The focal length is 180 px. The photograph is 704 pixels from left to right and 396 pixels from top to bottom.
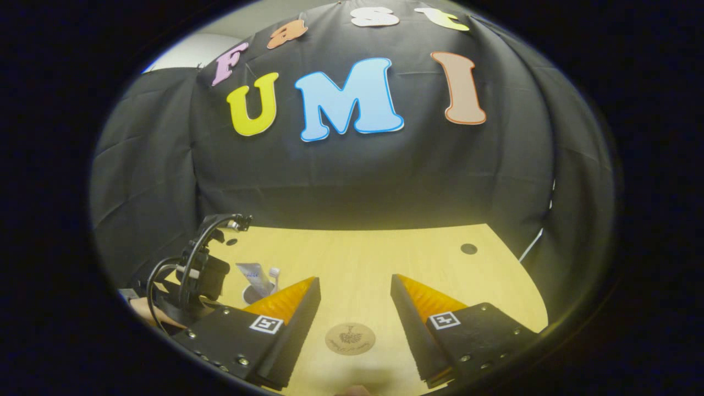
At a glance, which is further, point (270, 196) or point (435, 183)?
point (270, 196)

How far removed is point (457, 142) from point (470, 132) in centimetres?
6.1

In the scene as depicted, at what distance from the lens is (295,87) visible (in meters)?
0.53

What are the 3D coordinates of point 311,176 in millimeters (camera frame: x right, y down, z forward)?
(-153, -115, 650)

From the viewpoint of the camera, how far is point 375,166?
556mm

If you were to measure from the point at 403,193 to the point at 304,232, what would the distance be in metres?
0.39

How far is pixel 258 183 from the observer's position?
709 mm

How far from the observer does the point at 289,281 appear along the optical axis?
408 mm

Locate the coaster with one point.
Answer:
[350,338]

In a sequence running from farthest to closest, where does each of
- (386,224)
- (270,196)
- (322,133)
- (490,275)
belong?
(270,196)
(386,224)
(322,133)
(490,275)

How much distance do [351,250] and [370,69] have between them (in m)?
0.66

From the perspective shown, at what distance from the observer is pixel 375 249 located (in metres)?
0.52

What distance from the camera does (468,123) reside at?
0.39 meters

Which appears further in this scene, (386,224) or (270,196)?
(270,196)

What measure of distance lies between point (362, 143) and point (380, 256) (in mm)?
396

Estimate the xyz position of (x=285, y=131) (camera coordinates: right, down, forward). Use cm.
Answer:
(-26.0, -32.1, 61.6)

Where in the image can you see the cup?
[250, 295]

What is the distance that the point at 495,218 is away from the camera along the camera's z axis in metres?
0.49

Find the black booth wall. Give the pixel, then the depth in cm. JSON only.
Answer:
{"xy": [352, 181], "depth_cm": 60.6}

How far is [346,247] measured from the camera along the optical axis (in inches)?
21.50
